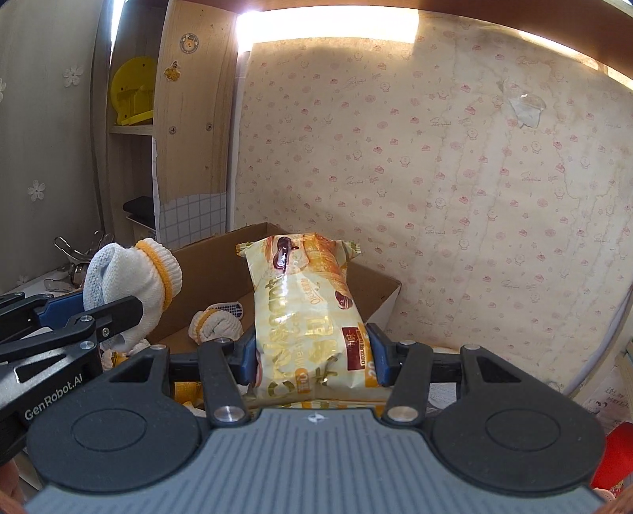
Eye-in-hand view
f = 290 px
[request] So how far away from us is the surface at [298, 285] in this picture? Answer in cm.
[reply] 12.5cm
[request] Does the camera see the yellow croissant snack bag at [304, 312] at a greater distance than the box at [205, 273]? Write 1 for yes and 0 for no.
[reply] 0
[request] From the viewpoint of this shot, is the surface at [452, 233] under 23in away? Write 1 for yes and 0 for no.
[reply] 1
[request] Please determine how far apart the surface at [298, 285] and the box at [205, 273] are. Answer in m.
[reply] 0.288m
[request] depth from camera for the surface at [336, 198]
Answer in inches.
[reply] 14.3in
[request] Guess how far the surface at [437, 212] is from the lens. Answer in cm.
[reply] 30.1cm
